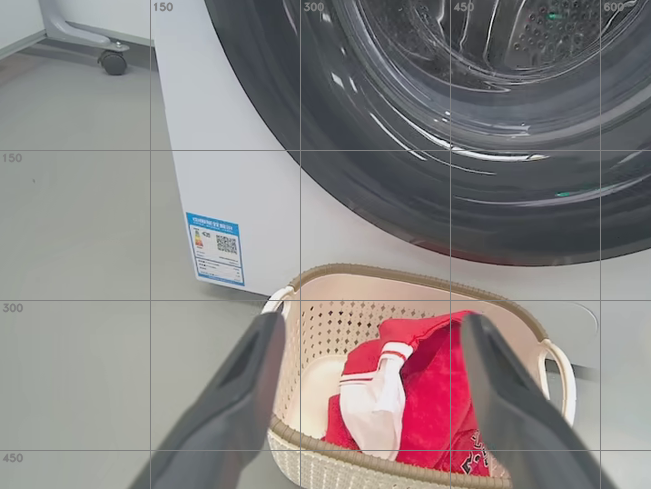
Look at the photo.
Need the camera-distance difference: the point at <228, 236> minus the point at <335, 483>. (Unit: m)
0.183 m
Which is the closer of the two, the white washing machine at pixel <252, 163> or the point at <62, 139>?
the white washing machine at pixel <252, 163>
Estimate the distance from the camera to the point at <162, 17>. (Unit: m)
0.397 m
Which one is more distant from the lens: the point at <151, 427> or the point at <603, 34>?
the point at <151, 427>
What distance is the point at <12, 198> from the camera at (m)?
0.631 m
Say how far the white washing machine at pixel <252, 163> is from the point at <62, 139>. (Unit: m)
0.445 m
